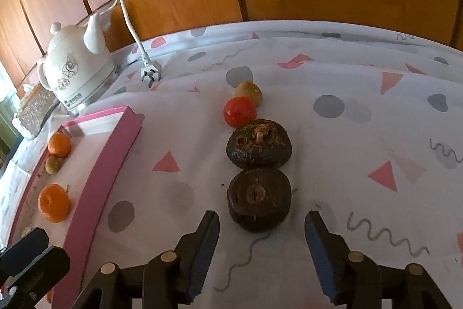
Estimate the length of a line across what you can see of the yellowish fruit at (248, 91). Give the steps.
Real size ~ 2.6 cm
Edges: (237, 86), (262, 97)
Size in the image = sqrt((262 - 237)**2 + (97 - 86)**2) = 27 px
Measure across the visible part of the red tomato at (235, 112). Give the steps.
Real size ~ 2.8 cm
Edges: (224, 118), (254, 103)
Size in the image = sqrt((254 - 224)**2 + (118 - 103)**2) = 34 px
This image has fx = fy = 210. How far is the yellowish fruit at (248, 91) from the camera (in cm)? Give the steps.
Depth = focal length * real size / size in the image = 210 * 2.6 / 27 = 20.2 cm
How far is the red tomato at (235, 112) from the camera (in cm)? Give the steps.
Depth = focal length * real size / size in the image = 210 * 2.8 / 34 = 17.3 cm
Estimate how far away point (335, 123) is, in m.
0.181
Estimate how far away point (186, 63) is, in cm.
29.4
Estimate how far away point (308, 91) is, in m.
0.206
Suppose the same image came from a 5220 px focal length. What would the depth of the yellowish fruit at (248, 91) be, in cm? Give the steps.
Depth = focal length * real size / size in the image = 5220 * 2.6 / 27 = 502.7 cm
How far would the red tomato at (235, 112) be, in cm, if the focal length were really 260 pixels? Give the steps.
Depth = focal length * real size / size in the image = 260 * 2.8 / 34 = 21.4 cm
